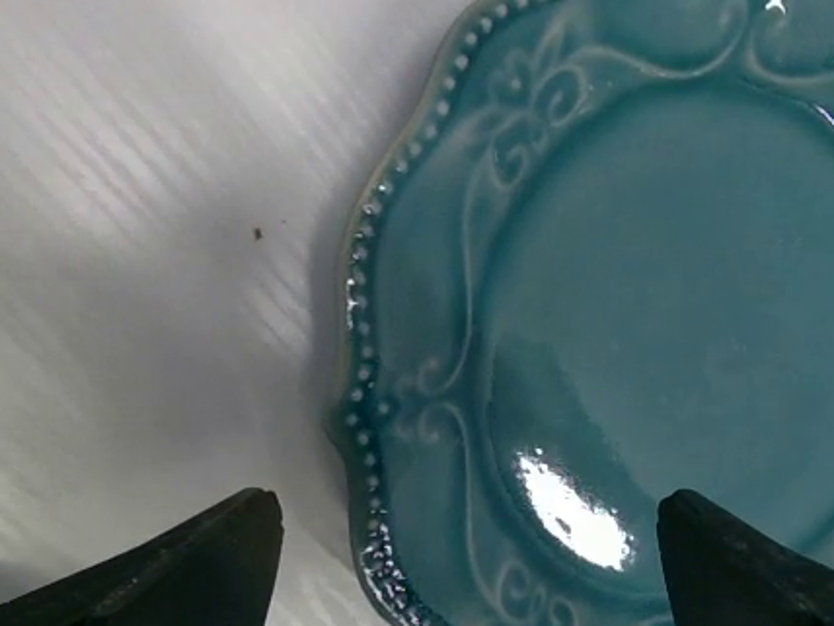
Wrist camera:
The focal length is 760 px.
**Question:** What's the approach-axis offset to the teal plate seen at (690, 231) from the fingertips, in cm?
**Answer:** 6.8 centimetres

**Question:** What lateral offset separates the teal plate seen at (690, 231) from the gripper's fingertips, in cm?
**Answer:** 5.2 centimetres right

